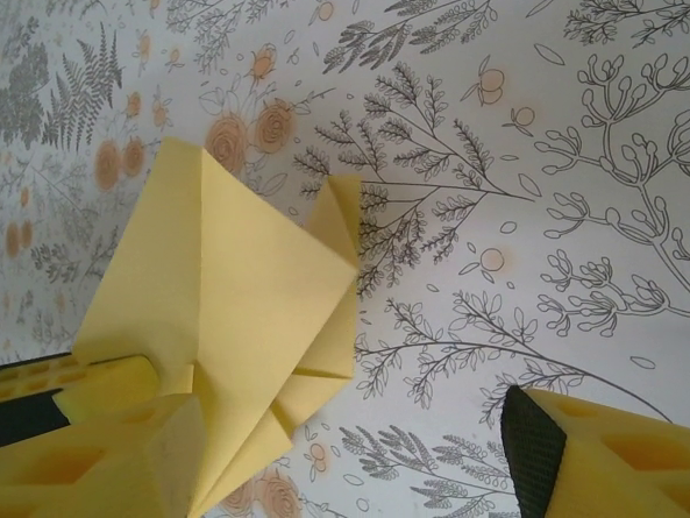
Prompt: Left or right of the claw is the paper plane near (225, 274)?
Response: Left.

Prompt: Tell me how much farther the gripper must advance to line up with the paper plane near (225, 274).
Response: Approximately 3.5 inches.

